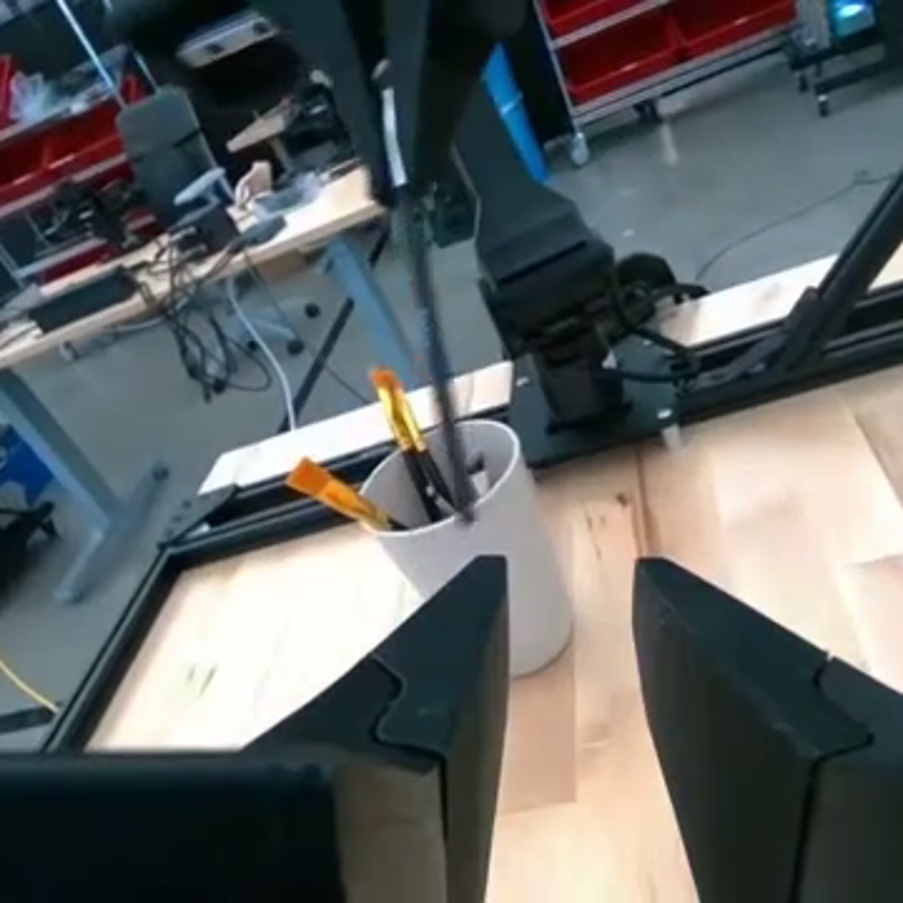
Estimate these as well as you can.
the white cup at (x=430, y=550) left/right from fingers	1.7 inches left.
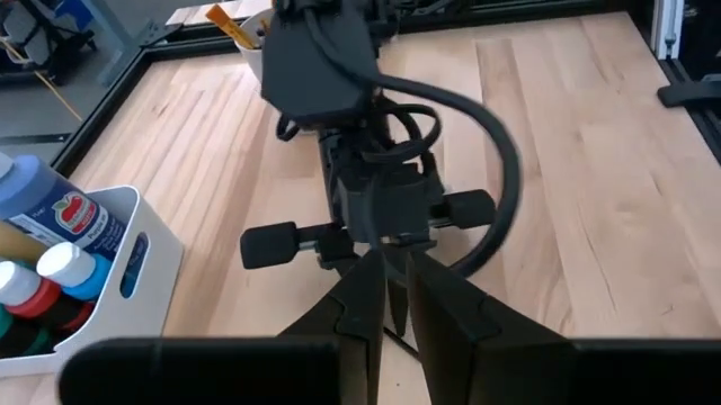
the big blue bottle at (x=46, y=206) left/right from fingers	9.6 inches left.
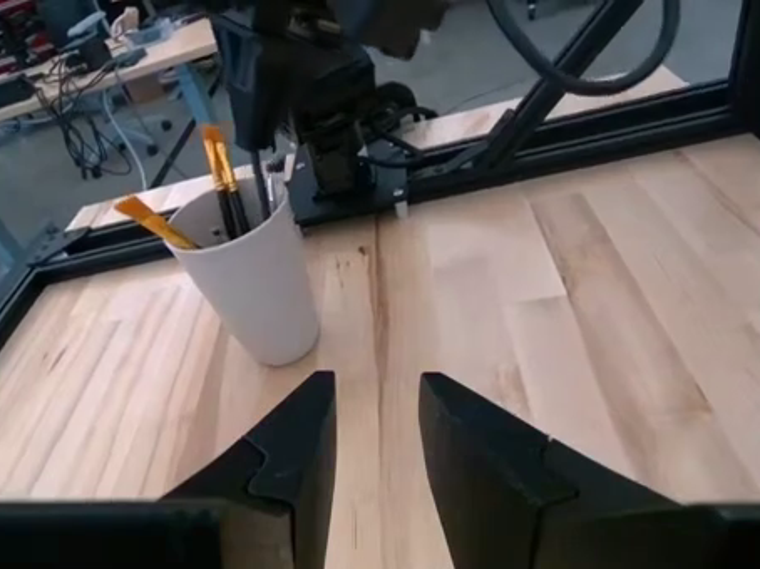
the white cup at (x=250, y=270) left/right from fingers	2.4 inches left.
